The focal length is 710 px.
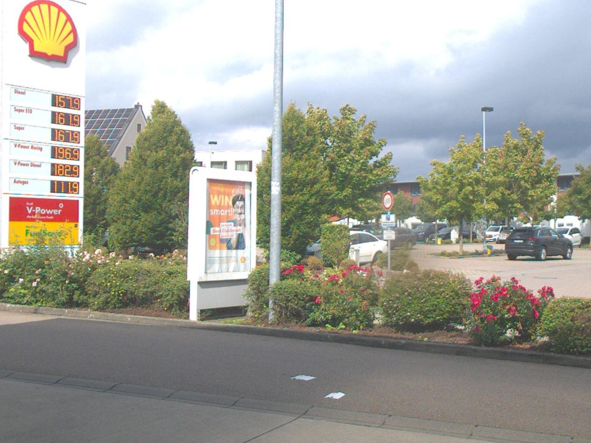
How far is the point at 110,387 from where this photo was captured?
740 cm

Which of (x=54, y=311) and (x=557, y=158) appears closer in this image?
(x=54, y=311)

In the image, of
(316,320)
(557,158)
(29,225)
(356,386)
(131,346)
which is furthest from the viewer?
(557,158)

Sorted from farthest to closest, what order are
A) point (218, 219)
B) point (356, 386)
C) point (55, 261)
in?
point (55, 261) → point (218, 219) → point (356, 386)

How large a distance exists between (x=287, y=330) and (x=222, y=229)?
320 centimetres

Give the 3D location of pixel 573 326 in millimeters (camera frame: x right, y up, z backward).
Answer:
(3400, -1227, -8590)

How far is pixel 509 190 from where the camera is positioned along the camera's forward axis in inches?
1608

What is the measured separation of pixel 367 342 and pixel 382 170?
21.8m

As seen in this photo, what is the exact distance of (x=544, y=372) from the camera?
26.0 feet

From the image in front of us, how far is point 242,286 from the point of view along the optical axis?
13.8 m

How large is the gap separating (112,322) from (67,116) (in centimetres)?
717

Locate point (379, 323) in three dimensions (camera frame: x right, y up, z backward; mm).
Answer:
(1295, -1518, -11006)

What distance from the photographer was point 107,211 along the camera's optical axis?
38159mm

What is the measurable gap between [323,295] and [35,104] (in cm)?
957

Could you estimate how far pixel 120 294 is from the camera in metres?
13.4

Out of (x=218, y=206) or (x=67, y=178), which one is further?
(x=67, y=178)

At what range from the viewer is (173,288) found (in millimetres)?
13708

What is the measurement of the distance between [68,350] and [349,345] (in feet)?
12.5

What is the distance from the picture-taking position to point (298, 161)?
27.1 m

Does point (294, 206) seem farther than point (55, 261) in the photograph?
Yes

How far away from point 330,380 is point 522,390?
198 cm

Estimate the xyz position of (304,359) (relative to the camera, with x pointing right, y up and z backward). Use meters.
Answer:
(0.11, -1.65, -8.92)

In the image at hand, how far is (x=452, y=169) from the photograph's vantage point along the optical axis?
38.7 meters
